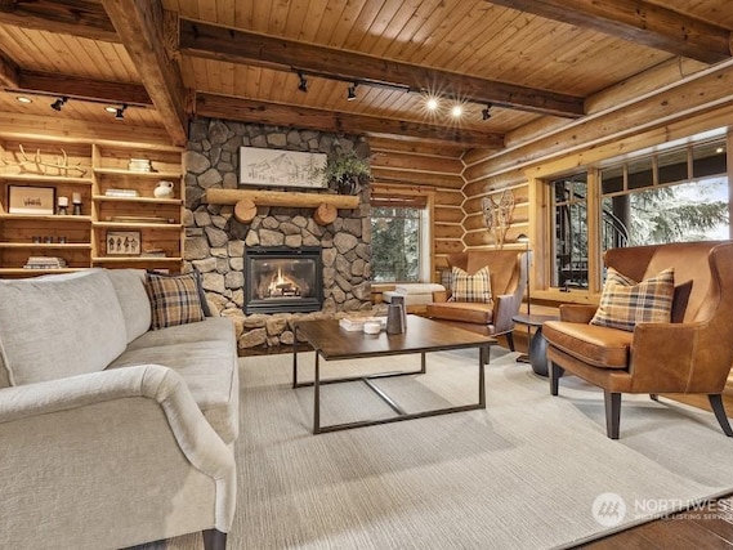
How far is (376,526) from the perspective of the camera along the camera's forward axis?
1.36 m

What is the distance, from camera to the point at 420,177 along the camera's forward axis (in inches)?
231

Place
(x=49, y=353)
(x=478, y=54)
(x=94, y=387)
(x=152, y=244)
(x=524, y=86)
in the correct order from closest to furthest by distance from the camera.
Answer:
(x=94, y=387), (x=49, y=353), (x=478, y=54), (x=524, y=86), (x=152, y=244)

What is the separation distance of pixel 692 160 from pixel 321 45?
11.4 feet

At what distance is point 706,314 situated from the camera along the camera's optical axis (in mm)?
2080

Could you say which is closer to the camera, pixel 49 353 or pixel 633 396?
pixel 49 353

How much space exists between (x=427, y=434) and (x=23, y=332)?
184 centimetres

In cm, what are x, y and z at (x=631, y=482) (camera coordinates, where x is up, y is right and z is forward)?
(-90, 114, 166)

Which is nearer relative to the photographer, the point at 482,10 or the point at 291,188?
the point at 482,10

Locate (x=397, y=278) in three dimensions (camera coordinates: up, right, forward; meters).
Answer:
(-0.06, 0.47, 5.87)

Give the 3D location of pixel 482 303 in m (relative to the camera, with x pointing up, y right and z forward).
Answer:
(-0.30, 1.22, 4.01)

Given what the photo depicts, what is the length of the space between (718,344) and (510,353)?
1873mm

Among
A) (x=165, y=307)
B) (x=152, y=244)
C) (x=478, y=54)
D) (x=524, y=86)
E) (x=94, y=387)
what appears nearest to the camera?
(x=94, y=387)

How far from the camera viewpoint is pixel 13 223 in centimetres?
415

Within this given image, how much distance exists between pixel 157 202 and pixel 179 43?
2416 millimetres

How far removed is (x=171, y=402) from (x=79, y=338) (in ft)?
2.21

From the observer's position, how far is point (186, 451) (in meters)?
1.01

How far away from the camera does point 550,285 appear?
4.91 meters

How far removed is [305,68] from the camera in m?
3.05

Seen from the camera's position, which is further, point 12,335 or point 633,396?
point 633,396

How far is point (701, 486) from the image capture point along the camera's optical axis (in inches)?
64.9

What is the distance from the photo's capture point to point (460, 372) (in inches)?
125

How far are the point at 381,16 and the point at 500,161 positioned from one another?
10.7ft
